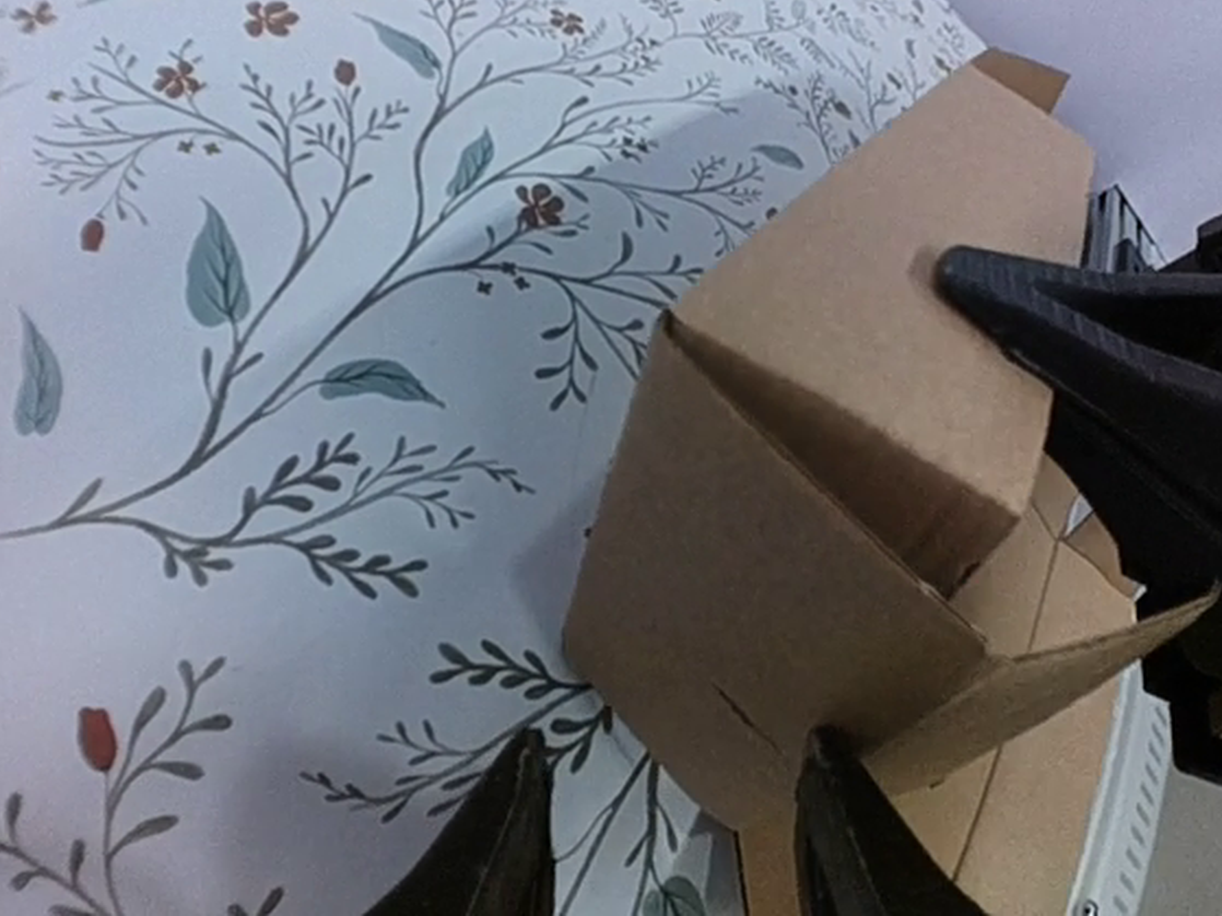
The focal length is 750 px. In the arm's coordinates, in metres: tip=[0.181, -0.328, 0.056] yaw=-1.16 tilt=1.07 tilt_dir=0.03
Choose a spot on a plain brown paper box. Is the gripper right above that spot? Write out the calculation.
Plain brown paper box: pixel (829, 455)
Spot straight below the gripper: (521, 761)
Offset right in the image ≈ -0.002 m
Offset up in the image ≈ 0.033 m
Image right, in the arm's axes = (cos(yaw), sin(yaw)) = (cos(-1.16), sin(-1.16)) = (0.399, -0.917)
Image up, in the arm's axes = (-sin(yaw), cos(yaw)) = (0.917, 0.399)
Move = offset right × image right + offset up × image up = -0.002 × (0.399, -0.917) + 0.033 × (0.917, 0.399) = (0.029, 0.015) m
New position = tip + move = (0.181, -0.328) + (0.029, 0.015) = (0.210, -0.313) m
Length of the move = √(0.029² + 0.015²) = 0.033 m
Lined up (within 0.02 m)? 0.033 ≥ 0.02, so no
